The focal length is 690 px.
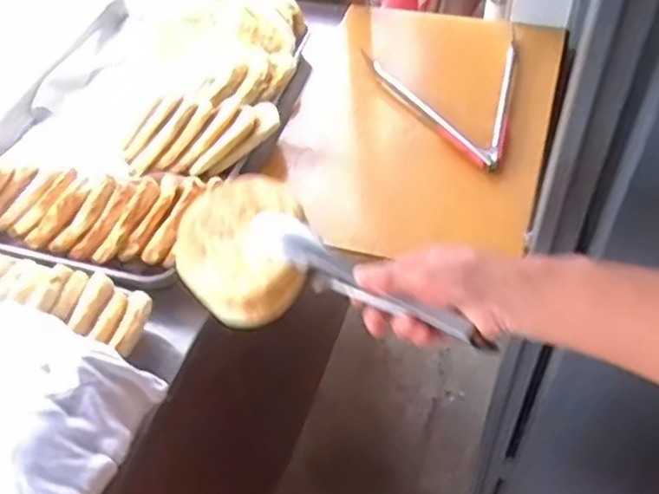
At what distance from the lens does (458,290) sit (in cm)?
53.8

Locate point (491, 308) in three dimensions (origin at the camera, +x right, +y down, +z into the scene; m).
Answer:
(0.125, 0.047, 0.535)

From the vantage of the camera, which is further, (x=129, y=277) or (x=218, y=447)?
(x=218, y=447)

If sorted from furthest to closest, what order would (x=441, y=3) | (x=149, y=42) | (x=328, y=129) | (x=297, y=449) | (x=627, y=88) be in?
1. (x=441, y=3)
2. (x=297, y=449)
3. (x=328, y=129)
4. (x=149, y=42)
5. (x=627, y=88)

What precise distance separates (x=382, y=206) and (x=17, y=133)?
0.637 meters

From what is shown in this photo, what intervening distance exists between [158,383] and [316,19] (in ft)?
2.751

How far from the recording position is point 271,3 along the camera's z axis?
1211mm

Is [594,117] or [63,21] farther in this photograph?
[63,21]

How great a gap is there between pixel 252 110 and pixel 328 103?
0.429 m

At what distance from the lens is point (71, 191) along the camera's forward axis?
90.6 cm

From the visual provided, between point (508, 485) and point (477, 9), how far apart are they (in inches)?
68.30

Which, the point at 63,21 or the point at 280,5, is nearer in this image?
the point at 280,5

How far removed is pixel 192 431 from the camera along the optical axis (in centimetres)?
153.5

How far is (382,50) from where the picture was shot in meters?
1.453

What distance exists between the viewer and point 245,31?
47.38 inches

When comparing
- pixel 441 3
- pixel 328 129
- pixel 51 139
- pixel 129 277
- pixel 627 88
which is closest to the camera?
pixel 627 88

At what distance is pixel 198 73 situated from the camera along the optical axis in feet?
3.873

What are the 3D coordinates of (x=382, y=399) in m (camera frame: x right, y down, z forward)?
(0.132, 0.380, 1.710)

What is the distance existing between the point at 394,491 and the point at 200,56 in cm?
104.3

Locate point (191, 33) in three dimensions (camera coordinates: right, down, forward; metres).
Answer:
(-0.247, -0.381, 1.229)

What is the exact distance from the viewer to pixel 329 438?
1637mm

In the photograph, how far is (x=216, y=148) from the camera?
101.7cm

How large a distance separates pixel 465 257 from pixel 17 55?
1.134 m
